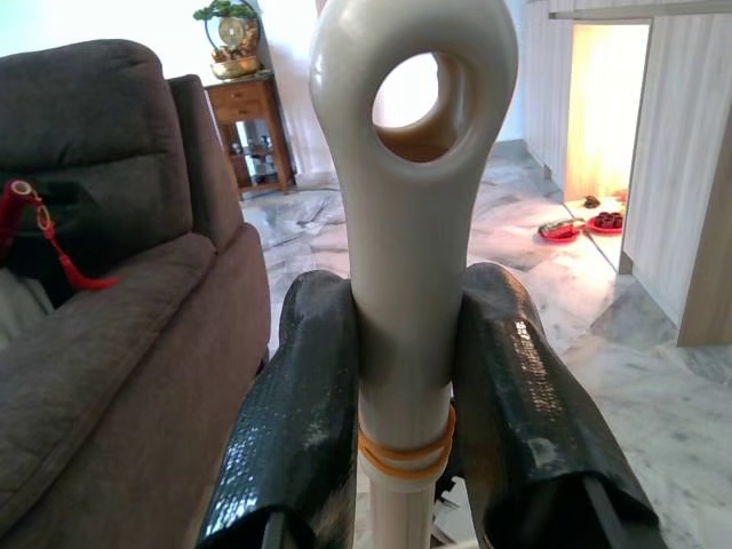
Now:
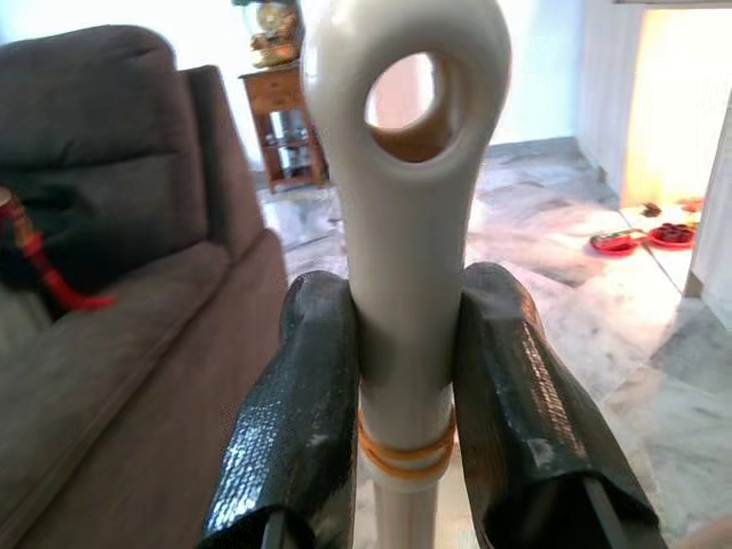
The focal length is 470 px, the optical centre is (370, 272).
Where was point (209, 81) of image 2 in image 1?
[192, 89]
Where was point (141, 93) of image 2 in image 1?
[133, 99]
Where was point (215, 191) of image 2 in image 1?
[200, 187]
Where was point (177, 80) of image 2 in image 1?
[166, 88]
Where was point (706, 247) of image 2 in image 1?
[632, 230]
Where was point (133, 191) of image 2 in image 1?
[128, 187]
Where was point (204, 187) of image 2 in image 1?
[190, 183]
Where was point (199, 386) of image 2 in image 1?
[195, 358]
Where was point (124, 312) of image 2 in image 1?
[127, 292]
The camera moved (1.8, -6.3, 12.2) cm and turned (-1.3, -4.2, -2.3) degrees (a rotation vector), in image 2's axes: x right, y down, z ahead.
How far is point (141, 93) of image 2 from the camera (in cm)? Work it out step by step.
Match in image 1: (133, 99)
Lens distortion: small
Corrected for the turn = (133, 99) rotated by (1.3, 4.2, 2.3) degrees = (180, 84)
Disparity in x = 180 - 141 = 39 px
Pixels from centre = 180 - 370 = -190 px
Depth = (focal length * move right - pixels from centre * move ahead) / disparity = (470 * 1.8 - (-190) * 12.2) / 39 = (846 - (-2318)) / 39 = 3164 / 39 = 81.1 cm
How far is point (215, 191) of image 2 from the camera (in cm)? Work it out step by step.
Match in image 1: (200, 187)
Lens distortion: small
Corrected for the turn = (200, 187) rotated by (1.3, 4.2, 2.3) degrees = (241, 172)
Disparity in x = 241 - 215 = 26 px
Pixels from centre = 241 - 370 = -129 px
Depth = (focal length * move right - pixels from centre * move ahead) / disparity = (470 * 1.8 - (-129) * 12.2) / 26 = (846 - (-1573.8)) / 26 = 2419.8 / 26 = 93.1 cm
